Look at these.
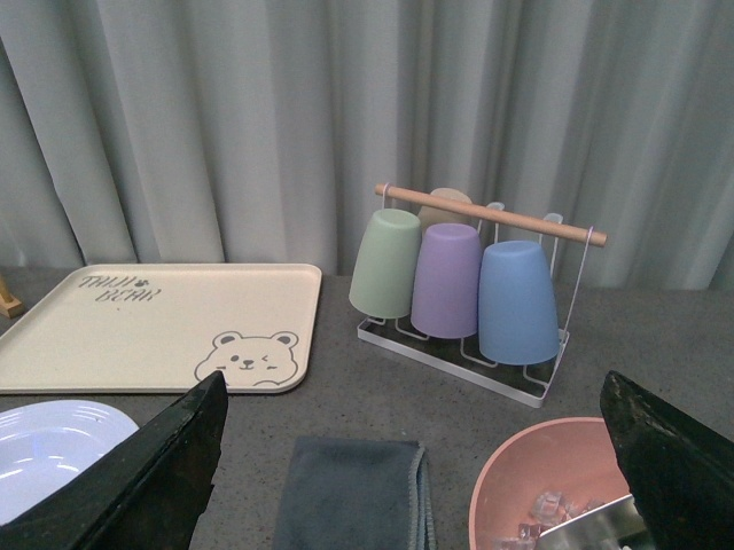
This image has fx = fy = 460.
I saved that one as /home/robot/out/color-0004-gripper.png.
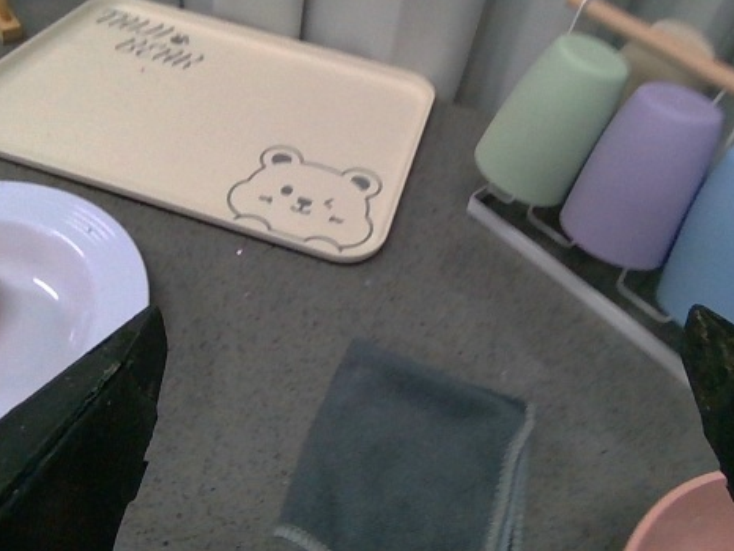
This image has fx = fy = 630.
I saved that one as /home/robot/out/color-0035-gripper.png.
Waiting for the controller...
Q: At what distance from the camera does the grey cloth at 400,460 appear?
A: 344 millimeters
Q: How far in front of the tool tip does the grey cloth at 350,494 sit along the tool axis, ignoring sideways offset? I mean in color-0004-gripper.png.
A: 161 millimeters
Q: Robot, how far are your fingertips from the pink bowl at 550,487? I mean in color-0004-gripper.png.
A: 303 millimeters
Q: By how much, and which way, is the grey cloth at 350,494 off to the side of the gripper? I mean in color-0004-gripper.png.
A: Left: 23 millimeters
